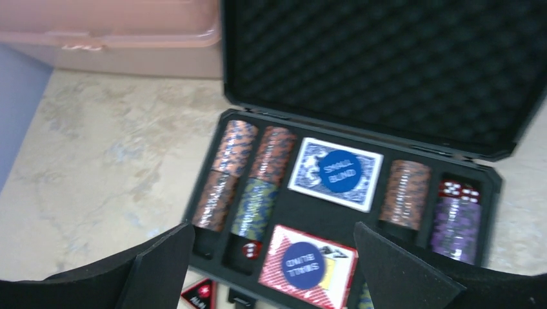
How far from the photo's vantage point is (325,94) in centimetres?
33.8

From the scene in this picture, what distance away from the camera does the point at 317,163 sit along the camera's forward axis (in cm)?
32.4

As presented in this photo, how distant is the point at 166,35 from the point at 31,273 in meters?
0.43

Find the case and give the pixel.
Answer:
(206,193)

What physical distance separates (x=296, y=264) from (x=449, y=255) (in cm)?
14.9

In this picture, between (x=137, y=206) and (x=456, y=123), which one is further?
(x=137, y=206)

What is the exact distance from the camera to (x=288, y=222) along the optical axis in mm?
319

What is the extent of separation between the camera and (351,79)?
31.9 centimetres

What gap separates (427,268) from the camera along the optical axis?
77 mm

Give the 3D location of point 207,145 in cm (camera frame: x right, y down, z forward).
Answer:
(-10.9, -1.9, 42.9)

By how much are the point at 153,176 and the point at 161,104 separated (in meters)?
0.12

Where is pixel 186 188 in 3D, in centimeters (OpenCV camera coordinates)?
(-13.7, 4.5, 41.8)

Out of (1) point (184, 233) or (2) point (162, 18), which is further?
(2) point (162, 18)

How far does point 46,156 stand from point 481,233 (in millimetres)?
661

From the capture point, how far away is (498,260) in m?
0.31

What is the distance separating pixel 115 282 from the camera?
0.242ft

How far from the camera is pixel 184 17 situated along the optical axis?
0.32 meters
